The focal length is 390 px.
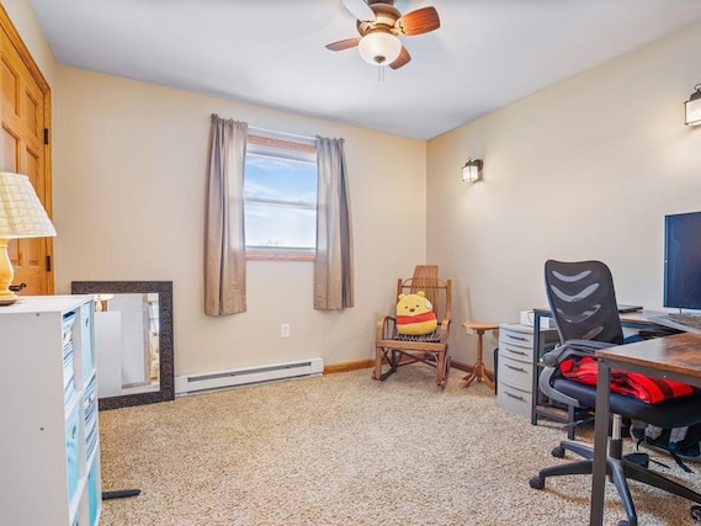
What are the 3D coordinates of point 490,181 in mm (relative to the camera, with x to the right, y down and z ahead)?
(1281, -740, 3491)

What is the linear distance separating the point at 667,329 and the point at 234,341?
9.87 ft

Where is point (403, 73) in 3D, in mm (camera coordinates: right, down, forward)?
(385, -1370, 2800)

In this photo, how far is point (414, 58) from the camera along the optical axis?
259 cm

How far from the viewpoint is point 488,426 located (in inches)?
96.9

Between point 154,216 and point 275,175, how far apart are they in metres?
1.06

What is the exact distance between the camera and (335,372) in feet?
12.3

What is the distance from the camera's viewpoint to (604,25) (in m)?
2.17

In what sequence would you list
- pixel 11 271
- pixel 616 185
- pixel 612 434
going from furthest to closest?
pixel 616 185, pixel 612 434, pixel 11 271

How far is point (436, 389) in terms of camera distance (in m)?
3.19

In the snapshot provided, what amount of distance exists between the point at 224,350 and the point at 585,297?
2703 millimetres

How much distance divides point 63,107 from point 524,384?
376 centimetres

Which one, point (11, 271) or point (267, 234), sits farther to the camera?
point (267, 234)

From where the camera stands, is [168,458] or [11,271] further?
[168,458]

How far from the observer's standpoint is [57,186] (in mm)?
2836

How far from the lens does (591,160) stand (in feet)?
8.82

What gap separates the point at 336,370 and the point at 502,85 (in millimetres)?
2854

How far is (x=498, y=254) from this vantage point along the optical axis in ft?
11.2

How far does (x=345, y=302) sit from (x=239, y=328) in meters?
0.99

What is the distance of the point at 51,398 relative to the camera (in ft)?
3.75

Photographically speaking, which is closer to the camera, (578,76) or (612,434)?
(612,434)

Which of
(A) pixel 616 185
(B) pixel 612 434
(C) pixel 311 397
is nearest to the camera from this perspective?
(B) pixel 612 434

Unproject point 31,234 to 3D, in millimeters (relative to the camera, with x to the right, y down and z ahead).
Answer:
(-996, -88, 1267)
